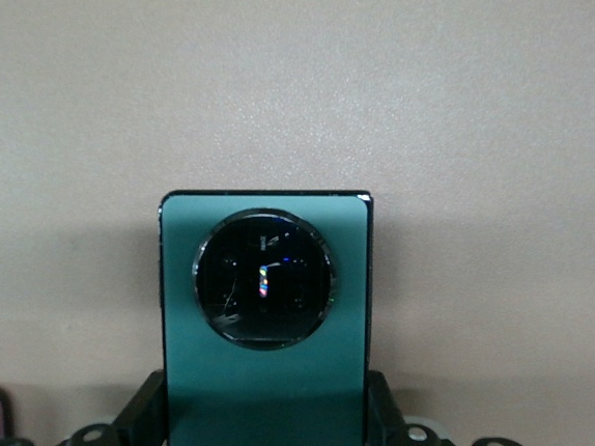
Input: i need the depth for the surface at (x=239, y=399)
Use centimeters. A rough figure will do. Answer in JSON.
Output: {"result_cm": 13}
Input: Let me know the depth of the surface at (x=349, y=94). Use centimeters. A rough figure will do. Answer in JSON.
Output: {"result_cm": 14}
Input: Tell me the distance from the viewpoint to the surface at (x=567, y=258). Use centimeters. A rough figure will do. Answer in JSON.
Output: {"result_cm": 14}
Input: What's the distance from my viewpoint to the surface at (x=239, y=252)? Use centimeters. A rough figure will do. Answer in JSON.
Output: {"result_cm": 13}
